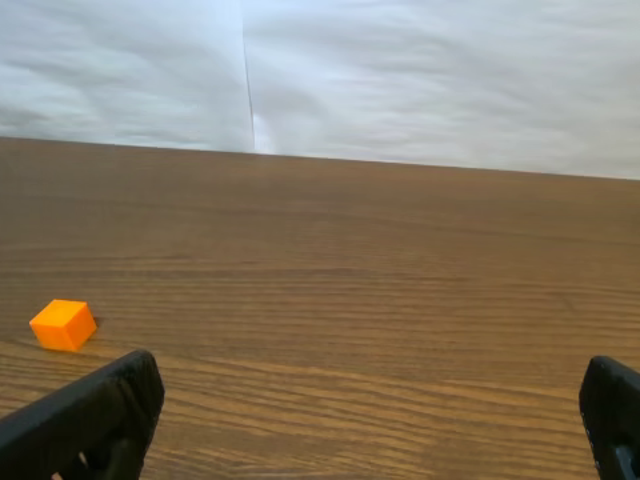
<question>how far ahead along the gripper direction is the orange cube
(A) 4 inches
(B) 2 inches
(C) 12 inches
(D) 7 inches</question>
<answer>D</answer>
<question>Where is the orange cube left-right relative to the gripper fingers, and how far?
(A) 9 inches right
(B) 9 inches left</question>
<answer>B</answer>
